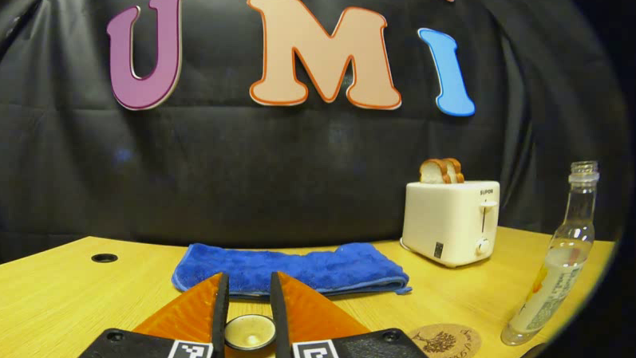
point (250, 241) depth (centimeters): 51
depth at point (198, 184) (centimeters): 47
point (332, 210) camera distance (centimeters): 53
